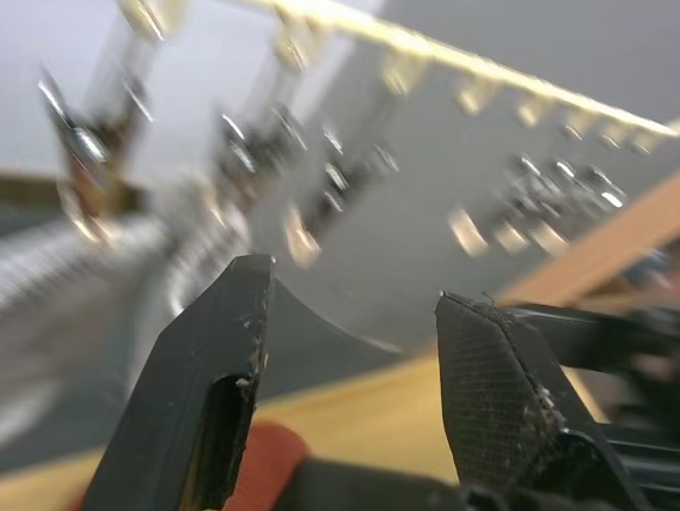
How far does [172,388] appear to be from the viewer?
0.06 metres

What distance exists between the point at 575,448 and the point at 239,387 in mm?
45

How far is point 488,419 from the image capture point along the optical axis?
0.245 ft

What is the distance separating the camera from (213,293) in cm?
7.7

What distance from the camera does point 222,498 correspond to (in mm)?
66

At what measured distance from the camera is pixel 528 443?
65mm

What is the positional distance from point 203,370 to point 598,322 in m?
0.16

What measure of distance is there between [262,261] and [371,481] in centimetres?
5.0

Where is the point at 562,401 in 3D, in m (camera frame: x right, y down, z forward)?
(0.031, 0.020, 0.066)

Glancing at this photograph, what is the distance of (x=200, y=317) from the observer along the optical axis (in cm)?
7.1

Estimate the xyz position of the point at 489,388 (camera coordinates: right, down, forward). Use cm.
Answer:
(2.4, 2.2, 7.7)

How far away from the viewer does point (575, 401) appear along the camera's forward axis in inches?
2.64

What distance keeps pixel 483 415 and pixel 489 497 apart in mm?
27

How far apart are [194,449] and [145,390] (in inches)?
0.43

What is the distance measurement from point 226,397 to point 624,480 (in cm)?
5.3

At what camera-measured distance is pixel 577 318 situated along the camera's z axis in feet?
0.58

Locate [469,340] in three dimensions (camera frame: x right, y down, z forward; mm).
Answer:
(24, 16, 87)

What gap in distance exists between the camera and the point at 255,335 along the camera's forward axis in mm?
69
